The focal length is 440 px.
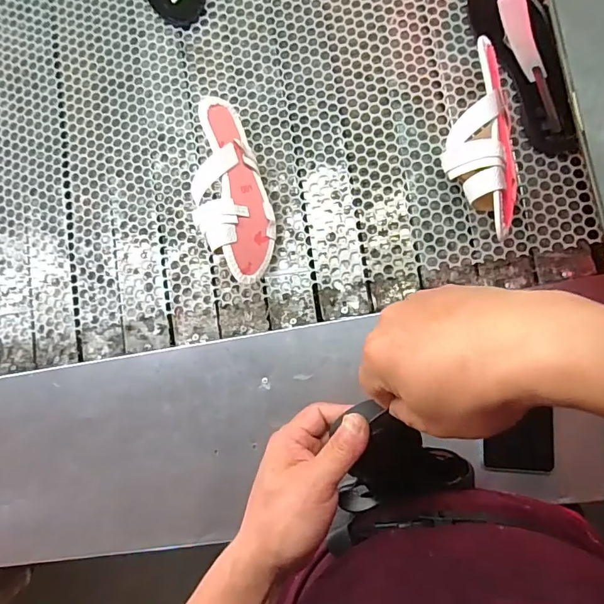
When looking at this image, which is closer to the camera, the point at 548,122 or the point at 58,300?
the point at 548,122

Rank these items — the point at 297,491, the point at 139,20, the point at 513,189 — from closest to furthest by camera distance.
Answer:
1. the point at 297,491
2. the point at 513,189
3. the point at 139,20

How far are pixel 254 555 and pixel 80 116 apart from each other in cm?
62.3

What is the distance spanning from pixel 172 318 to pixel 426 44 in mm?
488

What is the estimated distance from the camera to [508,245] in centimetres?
53.6

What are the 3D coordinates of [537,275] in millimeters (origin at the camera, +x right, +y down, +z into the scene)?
(284, -32, 534)

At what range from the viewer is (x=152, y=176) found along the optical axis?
2.006 ft

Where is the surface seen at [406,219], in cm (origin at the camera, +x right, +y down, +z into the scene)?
(13.1, -10.4, 55.7)

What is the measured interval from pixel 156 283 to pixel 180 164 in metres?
0.166

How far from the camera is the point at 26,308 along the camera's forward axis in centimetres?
62.4

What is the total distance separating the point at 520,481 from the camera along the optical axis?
0.486 meters

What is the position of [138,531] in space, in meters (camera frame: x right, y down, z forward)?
(-0.204, 0.285, 0.551)

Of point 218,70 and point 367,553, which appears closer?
point 367,553

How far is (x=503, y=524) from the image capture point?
0.315 metres

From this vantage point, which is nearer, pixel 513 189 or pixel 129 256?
pixel 513 189

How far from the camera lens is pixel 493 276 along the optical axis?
542 millimetres

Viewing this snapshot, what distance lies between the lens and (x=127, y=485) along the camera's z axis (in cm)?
56.0

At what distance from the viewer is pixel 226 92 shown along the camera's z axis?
609 mm

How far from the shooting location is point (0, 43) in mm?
661

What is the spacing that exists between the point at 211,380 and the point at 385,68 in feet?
1.513

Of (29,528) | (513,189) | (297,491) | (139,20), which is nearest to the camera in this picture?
(297,491)

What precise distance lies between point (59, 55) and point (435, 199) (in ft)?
1.893

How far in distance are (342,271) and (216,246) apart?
16.2 centimetres
